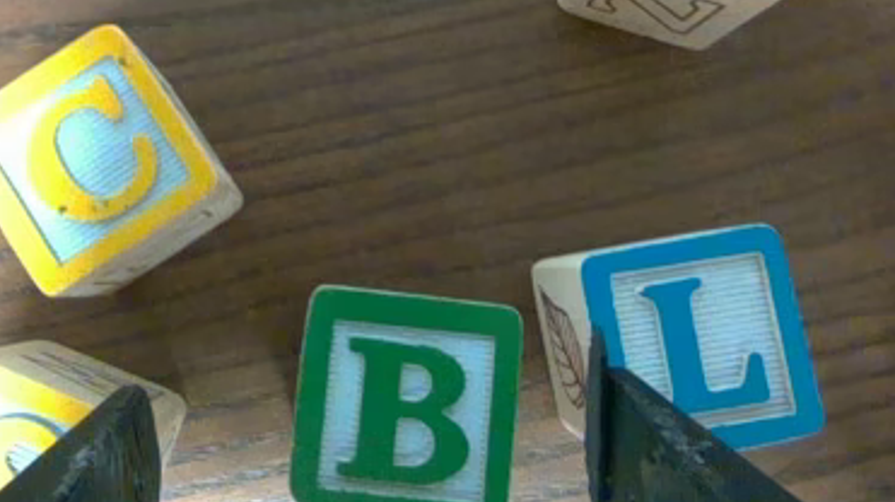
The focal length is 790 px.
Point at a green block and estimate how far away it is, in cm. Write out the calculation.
Pixel: (408, 355)
Opposite edges: (299, 395), (515, 418)
Span in the image = √((515 - 299)² + (418 - 395)²) = 217 px
Real span ≈ 3.0 cm
Depth = focal length · real span / span in the image = 790 · 3.0 / 217 = 10.9 cm
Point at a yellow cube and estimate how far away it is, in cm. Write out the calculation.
Pixel: (100, 174)
Opposite edges: (2, 228), (181, 109)
Span in the image = √((181 - 2)² + (228 - 109)²) = 215 px
Real span ≈ 3.0 cm
Depth = focal length · real span / span in the image = 790 · 3.0 / 215 = 11.0 cm
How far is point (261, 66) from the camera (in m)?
0.146
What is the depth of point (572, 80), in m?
0.146
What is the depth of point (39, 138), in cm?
11.3
